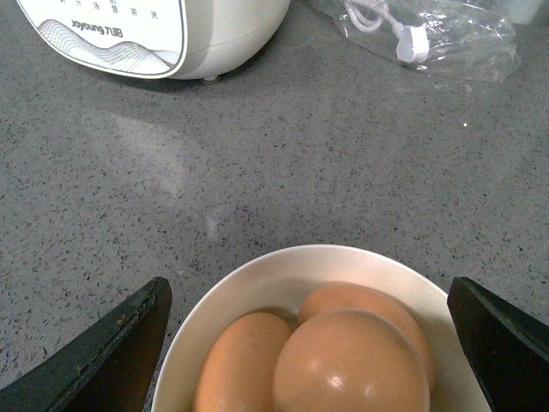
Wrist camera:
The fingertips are 7.3 cm off the countertop.
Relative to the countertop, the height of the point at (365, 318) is 5.0 cm.
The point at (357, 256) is 4.8 cm above the countertop.
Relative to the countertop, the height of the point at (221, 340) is 4.0 cm.
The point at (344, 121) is 0.0 cm above the countertop.
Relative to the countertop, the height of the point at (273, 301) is 3.5 cm.
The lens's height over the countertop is 16.5 cm.
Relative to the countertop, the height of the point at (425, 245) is 0.0 cm.
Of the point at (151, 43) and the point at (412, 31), the point at (412, 31) is lower.
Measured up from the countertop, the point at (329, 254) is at 4.8 cm.
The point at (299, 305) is 3.2 cm above the countertop.
